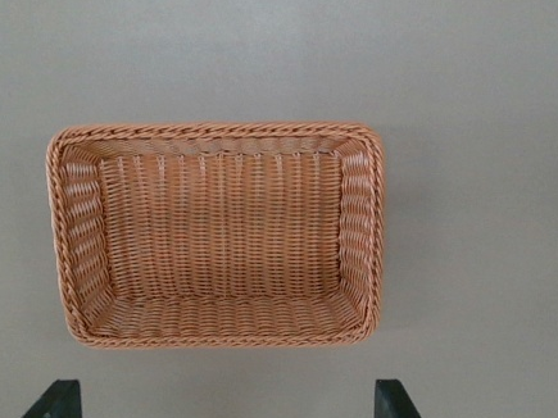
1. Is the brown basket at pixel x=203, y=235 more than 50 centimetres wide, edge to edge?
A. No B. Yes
A.
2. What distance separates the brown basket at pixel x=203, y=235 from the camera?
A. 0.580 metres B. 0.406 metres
A.
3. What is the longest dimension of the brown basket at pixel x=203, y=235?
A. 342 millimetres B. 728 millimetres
A.
